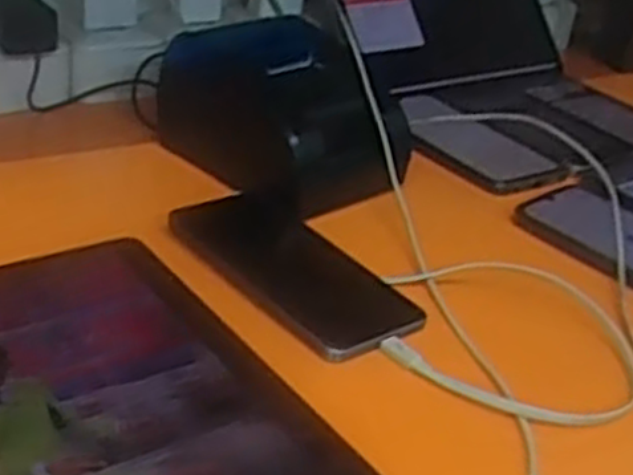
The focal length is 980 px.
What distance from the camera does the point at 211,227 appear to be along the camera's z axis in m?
0.667

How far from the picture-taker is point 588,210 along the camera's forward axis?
0.668m

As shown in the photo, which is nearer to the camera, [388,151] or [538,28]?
[388,151]

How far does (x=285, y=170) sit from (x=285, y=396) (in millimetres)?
203

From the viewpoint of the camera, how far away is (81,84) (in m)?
0.764

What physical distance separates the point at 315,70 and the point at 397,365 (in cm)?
26.4

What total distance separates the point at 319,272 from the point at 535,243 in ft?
0.489

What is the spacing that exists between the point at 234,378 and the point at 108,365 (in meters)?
0.062

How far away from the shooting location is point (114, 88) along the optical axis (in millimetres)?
770

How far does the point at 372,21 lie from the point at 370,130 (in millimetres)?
226

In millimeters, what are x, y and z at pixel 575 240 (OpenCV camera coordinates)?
(166, 2, 641)

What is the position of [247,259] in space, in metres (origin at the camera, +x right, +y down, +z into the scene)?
(-0.047, 0.015, 0.660)

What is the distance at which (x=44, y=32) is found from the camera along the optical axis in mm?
707

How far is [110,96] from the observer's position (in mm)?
772

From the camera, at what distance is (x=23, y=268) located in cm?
53.4

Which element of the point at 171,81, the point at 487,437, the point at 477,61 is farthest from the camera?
the point at 477,61

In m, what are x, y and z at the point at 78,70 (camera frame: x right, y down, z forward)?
(-0.186, -0.131, 0.760)

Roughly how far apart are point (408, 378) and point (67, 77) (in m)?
0.404

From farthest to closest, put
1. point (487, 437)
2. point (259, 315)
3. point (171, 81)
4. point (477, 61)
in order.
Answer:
point (477, 61) → point (171, 81) → point (259, 315) → point (487, 437)

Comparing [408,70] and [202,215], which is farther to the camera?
[408,70]

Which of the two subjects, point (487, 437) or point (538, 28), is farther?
point (538, 28)

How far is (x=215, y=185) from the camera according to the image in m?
0.658

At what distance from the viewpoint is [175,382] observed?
461 mm
